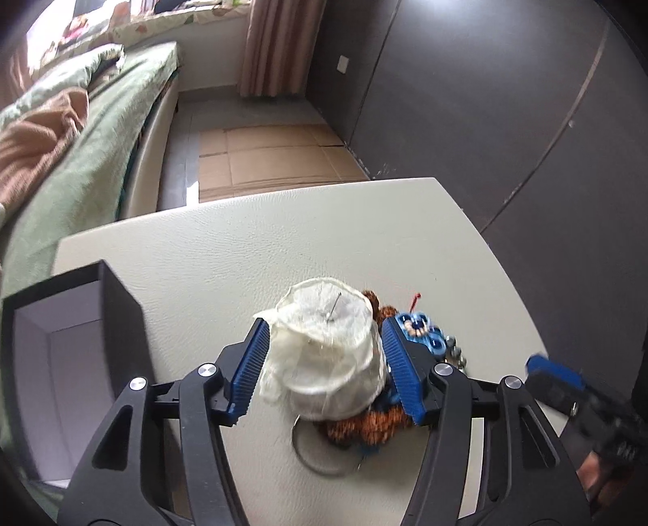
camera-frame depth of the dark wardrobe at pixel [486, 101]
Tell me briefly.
That's 0.455m.

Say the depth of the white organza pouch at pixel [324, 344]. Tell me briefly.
0.123m, roughly.

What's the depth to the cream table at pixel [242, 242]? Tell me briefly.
It's 0.186m away.

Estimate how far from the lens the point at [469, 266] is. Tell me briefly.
Estimated at 0.224m.

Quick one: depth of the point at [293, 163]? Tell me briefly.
The camera is 0.991m from the point at [293, 163].

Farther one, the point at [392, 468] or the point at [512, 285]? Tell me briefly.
The point at [512, 285] is the farther one.

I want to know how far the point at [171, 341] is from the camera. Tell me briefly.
Maybe 0.132m.

